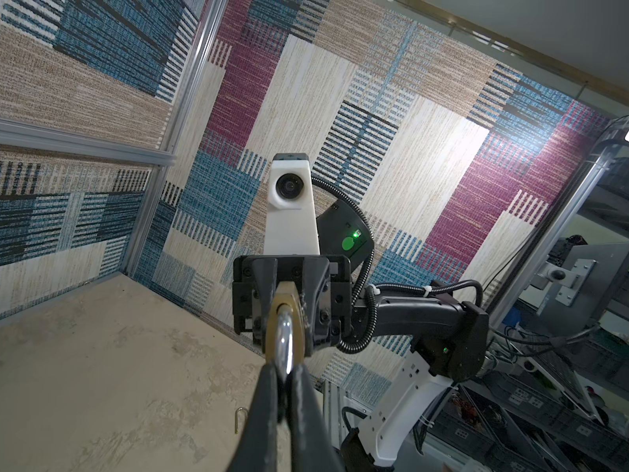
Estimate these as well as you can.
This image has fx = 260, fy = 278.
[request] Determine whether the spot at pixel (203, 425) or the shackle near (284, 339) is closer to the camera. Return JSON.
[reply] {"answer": "shackle near (284, 339)"}
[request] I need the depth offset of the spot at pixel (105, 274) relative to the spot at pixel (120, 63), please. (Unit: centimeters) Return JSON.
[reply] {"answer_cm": 25}
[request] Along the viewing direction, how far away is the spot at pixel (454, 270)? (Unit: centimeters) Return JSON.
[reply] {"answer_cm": 77}
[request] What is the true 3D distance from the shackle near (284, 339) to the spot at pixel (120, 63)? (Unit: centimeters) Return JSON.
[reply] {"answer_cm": 67}
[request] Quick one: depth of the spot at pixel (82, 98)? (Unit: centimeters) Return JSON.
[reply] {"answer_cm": 46}
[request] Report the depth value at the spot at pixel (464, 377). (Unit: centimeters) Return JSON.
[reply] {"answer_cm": 43}
